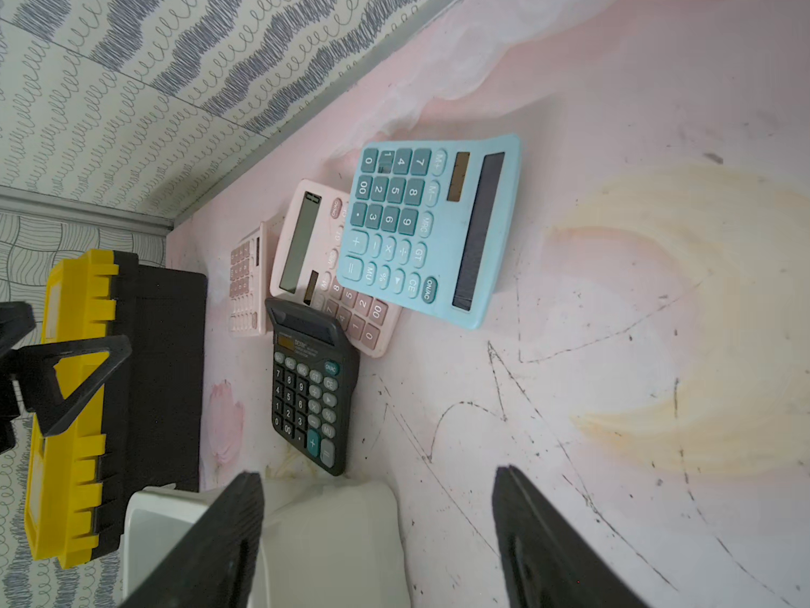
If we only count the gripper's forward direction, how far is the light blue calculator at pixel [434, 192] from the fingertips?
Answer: 0.203 m
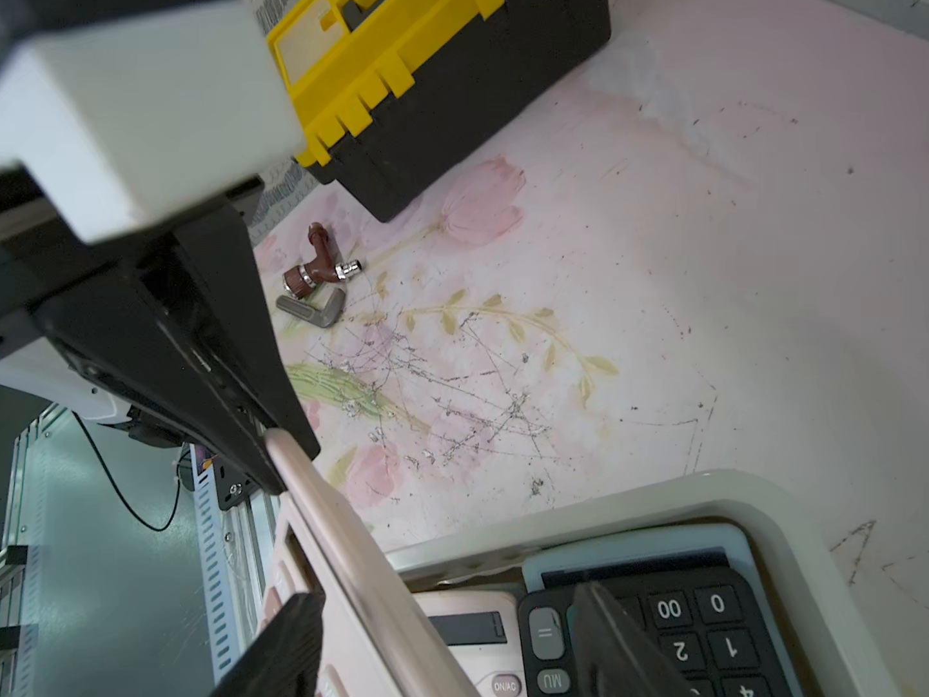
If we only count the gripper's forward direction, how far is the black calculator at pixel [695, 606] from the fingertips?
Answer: 0.079 m
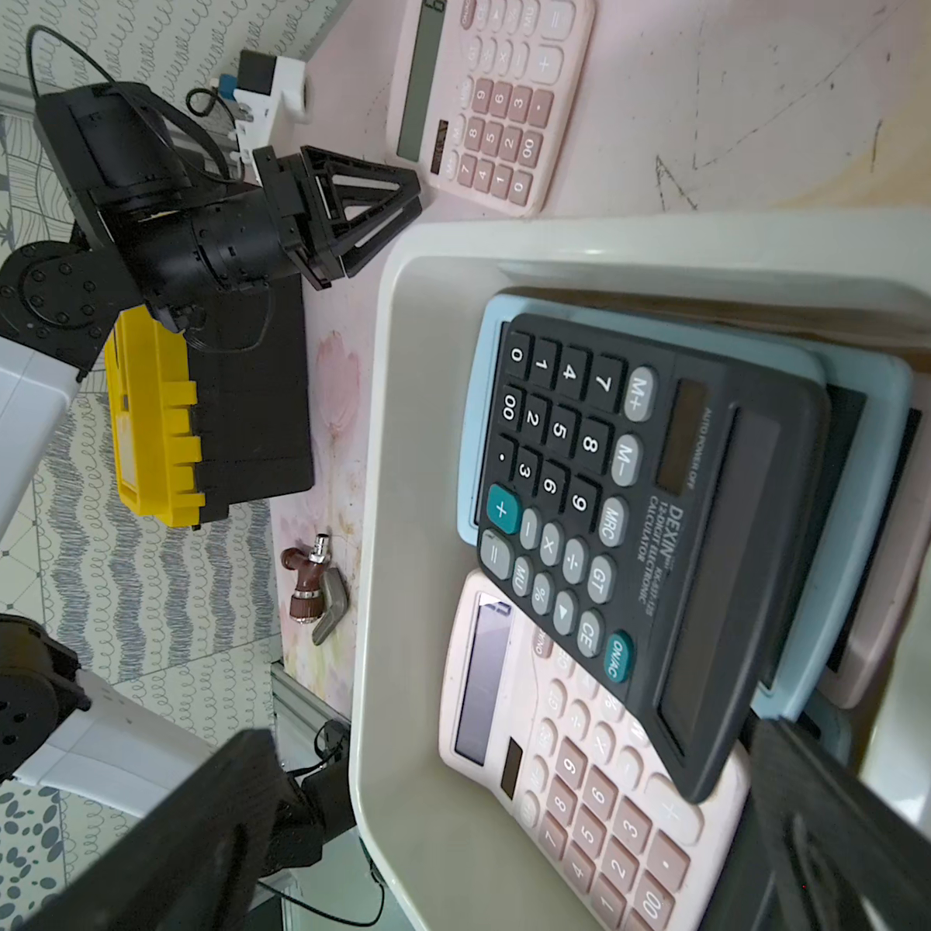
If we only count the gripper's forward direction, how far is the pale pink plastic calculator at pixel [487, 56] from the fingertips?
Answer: 0.354 m
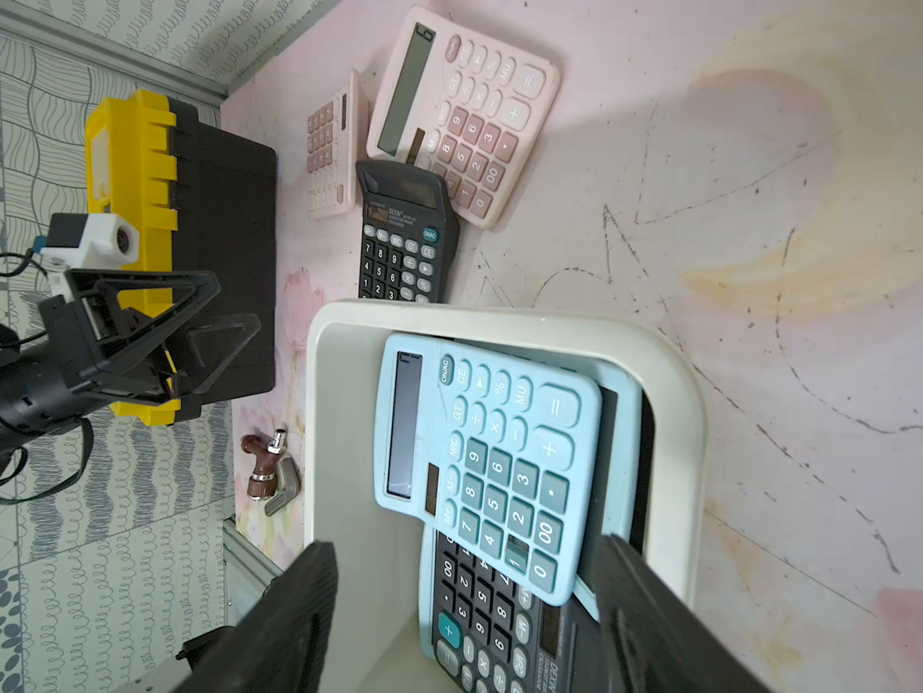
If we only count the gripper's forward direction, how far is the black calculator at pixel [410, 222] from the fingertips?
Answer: 0.294 m
